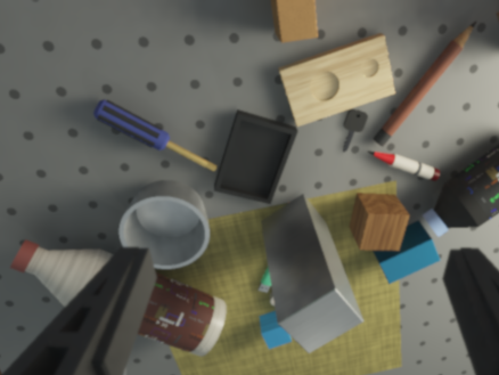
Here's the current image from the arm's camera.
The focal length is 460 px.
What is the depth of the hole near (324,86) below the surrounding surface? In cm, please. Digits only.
0.5
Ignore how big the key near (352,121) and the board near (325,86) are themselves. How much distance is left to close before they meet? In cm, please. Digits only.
0.6
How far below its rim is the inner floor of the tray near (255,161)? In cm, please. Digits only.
0.8
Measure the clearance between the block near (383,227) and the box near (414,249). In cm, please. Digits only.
1.0
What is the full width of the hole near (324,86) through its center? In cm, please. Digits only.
2.9
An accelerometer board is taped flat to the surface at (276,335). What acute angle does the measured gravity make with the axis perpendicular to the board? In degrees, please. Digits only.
1
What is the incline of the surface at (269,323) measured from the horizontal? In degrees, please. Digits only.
90
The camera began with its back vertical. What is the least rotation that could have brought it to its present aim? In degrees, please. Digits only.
61
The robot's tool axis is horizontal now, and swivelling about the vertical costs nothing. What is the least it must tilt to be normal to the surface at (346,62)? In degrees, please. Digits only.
90
